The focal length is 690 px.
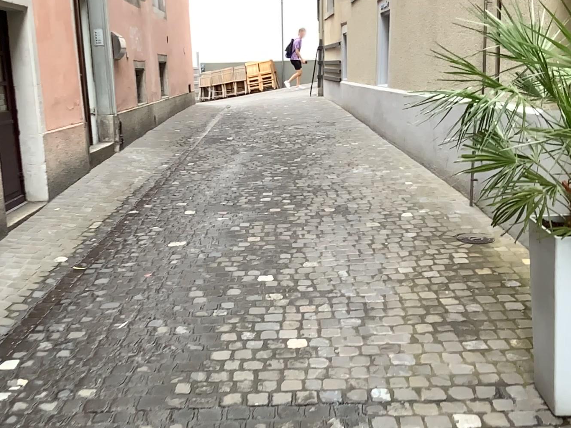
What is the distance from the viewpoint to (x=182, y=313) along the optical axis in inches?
144

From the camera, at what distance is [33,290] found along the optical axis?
4038 mm

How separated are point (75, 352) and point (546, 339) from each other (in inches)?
82.5

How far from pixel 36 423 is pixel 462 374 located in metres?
1.74

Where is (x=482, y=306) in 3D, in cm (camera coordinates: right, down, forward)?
(102, 48, 356)

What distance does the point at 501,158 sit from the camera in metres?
2.44

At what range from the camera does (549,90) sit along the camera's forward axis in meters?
2.29

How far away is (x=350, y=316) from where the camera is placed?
3515 mm

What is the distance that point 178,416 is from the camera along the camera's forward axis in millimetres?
2671

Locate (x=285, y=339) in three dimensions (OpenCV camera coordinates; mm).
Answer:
(-1, 601, 3287)

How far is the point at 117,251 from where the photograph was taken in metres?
4.83

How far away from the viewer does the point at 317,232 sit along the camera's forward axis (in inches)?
196

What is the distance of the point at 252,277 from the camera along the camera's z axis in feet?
13.5

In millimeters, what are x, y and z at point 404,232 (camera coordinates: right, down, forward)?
(850, 134, 4908)

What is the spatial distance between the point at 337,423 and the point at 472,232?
2654mm

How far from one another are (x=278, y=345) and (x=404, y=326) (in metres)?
0.64
